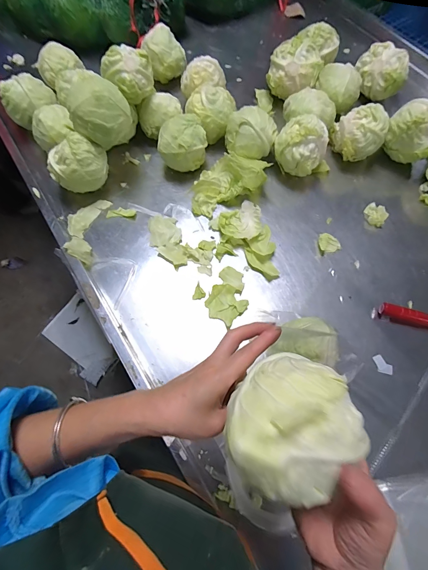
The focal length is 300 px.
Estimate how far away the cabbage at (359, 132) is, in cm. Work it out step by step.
Edges: (331, 131), (387, 131)
Real size ≈ 12.5 cm
Size in the image = 387 - 331 = 56 px
Depth = focal length × real size / size in the image = 300 × 12.5 / 56 = 67.0 cm
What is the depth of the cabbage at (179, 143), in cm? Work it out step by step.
Edges: (182, 113), (182, 172)
Real size ≈ 13.2 cm
Size in the image = 172 - 113 = 59 px
Depth = focal length × real size / size in the image = 300 × 13.2 / 59 = 67.1 cm
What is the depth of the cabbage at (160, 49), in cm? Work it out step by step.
Edges: (154, 25), (177, 77)
Real size ≈ 14.9 cm
Size in the image = √((177 - 154)² + (77 - 25)²) = 57 px
Depth = focal length × real size / size in the image = 300 × 14.9 / 57 = 78.4 cm
